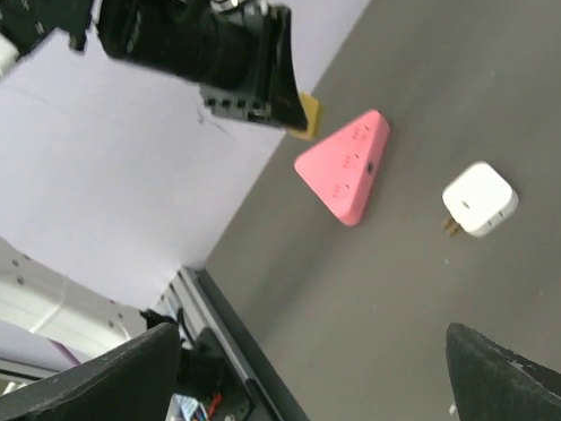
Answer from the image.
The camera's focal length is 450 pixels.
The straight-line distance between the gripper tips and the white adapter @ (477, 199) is 32.8 cm.
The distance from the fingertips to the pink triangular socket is 44.3 cm.
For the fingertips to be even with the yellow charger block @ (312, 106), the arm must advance 35.8 cm.
